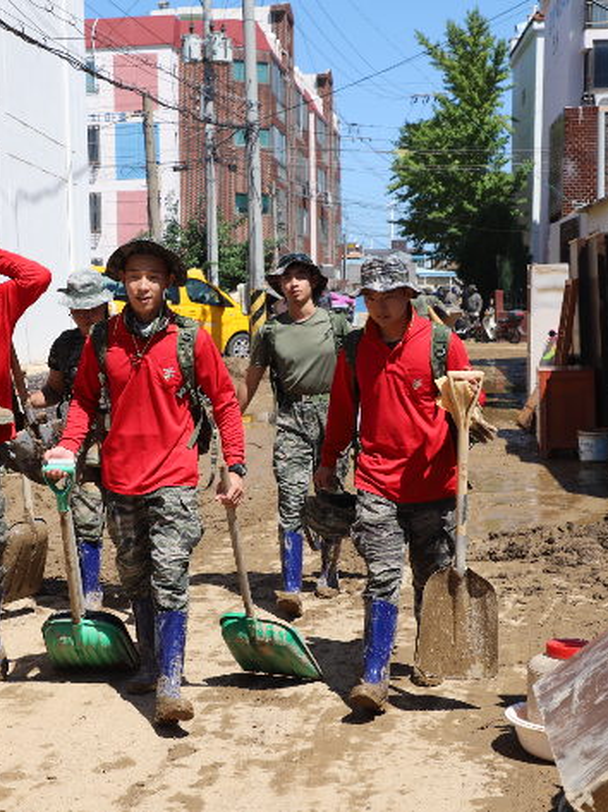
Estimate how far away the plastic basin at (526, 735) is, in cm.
409.6
